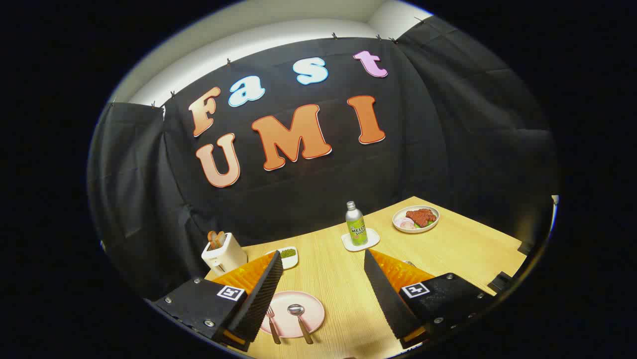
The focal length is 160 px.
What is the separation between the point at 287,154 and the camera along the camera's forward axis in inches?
31.16

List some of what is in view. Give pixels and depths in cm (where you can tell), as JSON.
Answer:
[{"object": "white square coaster", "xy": [371, 241], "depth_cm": 55.8}, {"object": "silver fork", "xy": [273, 331]}, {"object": "white toaster", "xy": [224, 253], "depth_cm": 43.8}, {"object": "white bowl", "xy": [415, 219], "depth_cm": 55.0}, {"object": "round pink plate", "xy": [311, 311]}, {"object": "table", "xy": [338, 279], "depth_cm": 41.3}]

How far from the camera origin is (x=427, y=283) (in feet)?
0.201

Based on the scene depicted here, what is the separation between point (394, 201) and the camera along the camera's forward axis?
869mm

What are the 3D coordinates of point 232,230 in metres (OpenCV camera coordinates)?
(-0.553, 0.308, 0.859)

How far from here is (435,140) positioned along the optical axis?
805 millimetres

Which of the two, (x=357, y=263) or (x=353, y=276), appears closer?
(x=353, y=276)

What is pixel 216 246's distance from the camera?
0.481m

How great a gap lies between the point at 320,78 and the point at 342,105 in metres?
0.233

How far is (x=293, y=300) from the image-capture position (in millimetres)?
338

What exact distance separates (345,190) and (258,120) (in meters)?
0.630

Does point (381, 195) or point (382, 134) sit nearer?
point (382, 134)

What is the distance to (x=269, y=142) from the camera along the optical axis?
776 mm

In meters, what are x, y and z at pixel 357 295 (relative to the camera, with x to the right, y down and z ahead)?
(0.090, 0.325, 0.326)

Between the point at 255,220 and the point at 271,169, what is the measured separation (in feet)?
1.129

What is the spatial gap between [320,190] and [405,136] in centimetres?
59.0

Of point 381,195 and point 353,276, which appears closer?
point 353,276

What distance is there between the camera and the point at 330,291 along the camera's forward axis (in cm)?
36.7
